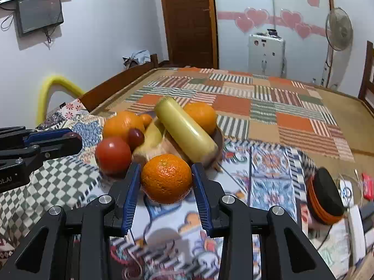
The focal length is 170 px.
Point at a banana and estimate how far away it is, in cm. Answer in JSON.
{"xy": [149, 141], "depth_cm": 22.5}
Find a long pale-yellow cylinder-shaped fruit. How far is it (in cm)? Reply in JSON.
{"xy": [185, 133], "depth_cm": 20.6}
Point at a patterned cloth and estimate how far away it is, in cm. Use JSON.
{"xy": [265, 178], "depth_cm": 19.5}
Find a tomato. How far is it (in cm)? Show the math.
Position in the image: (113, 155)
Opposite edges: (108, 137), (117, 173)
Apparent span = √((117 − 108)² + (173 − 137)²) = 37 px
Actual span ≈ 4.6 cm
Distance = focal length × actual span / apparent span = 170 × 4.6 / 37 = 21.1 cm
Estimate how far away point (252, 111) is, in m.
0.674
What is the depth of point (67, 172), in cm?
25.1
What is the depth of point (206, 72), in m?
1.157
